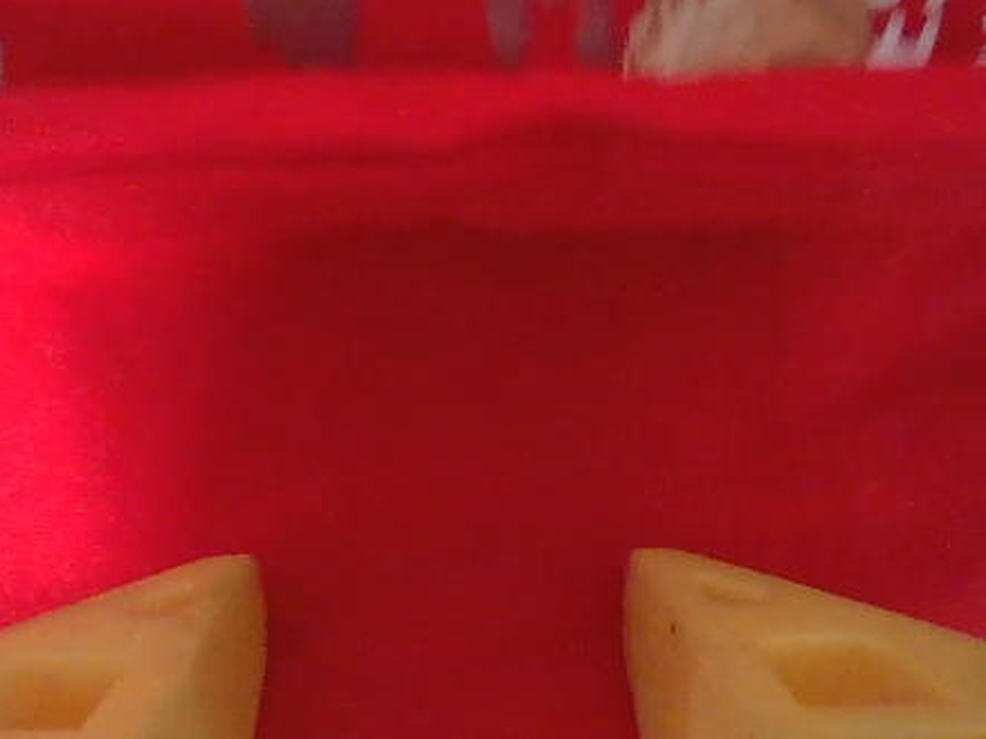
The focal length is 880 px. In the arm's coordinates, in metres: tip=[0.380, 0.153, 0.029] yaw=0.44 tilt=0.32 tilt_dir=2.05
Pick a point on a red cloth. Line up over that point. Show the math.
Red cloth: at (432, 344)
Where the gripper would land: (446, 580)
Error right in the picture ~ -0.001 m
Error up in the picture ~ 0.026 m
Picture right, in the arm's axes = (cos(yaw), sin(yaw)) = (cos(0.44), sin(0.44)) = (0.905, 0.426)
Picture up, in the arm's axes = (-sin(yaw), cos(yaw)) = (-0.426, 0.905)
Move = error right * picture right + error up * picture up = -0.001 * (0.905, 0.426) + 0.026 * (-0.426, 0.905) = (-0.012, 0.023) m
Goal = tip + move = (0.380, 0.153) + (-0.012, 0.023) = (0.368, 0.176) m
Length of the move = sqrt((-0.012)**2 + 0.023**2) = 0.026 m
Already lined up (within 0.02 m)? 0.026 >= 0.02, so no
